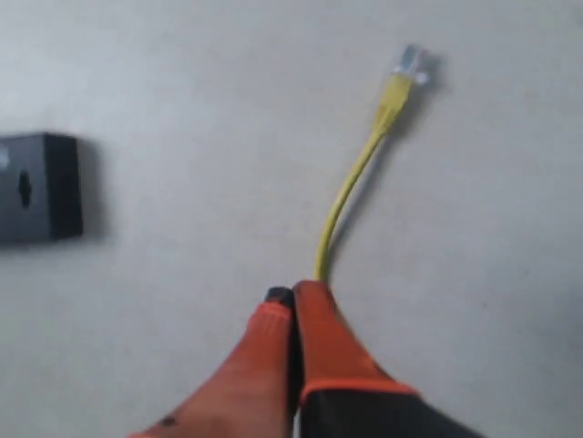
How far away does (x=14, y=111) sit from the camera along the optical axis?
0.798 ft

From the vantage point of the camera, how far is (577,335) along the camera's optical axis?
203 millimetres

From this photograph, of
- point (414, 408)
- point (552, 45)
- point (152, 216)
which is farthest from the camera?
point (152, 216)

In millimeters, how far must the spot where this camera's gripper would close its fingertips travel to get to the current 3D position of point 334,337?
33

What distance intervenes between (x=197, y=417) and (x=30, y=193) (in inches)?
7.60

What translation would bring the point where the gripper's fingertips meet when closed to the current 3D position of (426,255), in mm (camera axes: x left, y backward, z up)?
(-63, -92, 8)

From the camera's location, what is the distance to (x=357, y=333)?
0.219 meters

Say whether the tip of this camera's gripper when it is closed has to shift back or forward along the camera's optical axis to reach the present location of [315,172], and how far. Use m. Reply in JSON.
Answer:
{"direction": "forward", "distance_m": 0.099}

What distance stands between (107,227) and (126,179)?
28 mm

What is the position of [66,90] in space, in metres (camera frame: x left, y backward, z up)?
(0.117, -0.238, 0.057)

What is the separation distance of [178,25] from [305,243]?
0.414 ft

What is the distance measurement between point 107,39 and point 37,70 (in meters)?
0.043

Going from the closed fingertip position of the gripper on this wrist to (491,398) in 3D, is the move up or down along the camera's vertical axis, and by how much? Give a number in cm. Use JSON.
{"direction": "down", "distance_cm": 5.8}

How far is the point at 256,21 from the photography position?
220 mm

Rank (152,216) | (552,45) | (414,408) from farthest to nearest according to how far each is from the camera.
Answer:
(152,216)
(552,45)
(414,408)

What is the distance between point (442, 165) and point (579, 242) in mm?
68

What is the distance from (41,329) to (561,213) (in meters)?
0.269

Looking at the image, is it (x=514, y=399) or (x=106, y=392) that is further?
(x=106, y=392)

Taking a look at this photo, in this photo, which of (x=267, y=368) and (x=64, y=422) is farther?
(x=64, y=422)

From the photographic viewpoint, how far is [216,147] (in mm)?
227

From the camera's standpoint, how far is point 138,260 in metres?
0.236

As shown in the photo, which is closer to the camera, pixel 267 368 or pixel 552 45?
pixel 267 368

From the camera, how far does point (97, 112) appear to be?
0.774 feet

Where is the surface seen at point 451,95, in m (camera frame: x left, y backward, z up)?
(-0.074, -0.208, 0.048)

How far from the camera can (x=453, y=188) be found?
20.9 centimetres

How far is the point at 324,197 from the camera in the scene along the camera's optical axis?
0.219 meters

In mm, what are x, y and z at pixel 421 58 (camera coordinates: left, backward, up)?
(-61, -209, 65)
